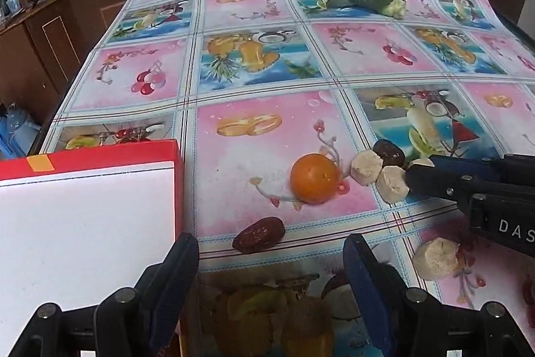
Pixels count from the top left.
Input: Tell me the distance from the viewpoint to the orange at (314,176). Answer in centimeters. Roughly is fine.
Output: Roughly 18 centimeters from the viewpoint.
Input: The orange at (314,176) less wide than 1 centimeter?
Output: no
